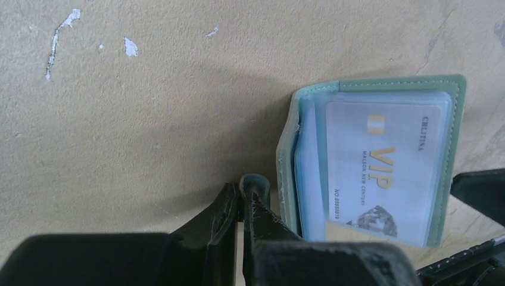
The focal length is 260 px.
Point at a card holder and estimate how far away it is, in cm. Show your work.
Location: (418, 92)
Edges: (277, 151), (453, 161)
Apparent span = √((453 - 277)² + (161 - 151)²) = 176 px
Real span ≈ 8.4 cm
Distance = focal length × real span / apparent span = 260 × 8.4 / 176 = 12.4 cm
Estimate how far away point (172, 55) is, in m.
0.116
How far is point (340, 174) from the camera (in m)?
0.144
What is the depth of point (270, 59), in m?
0.134
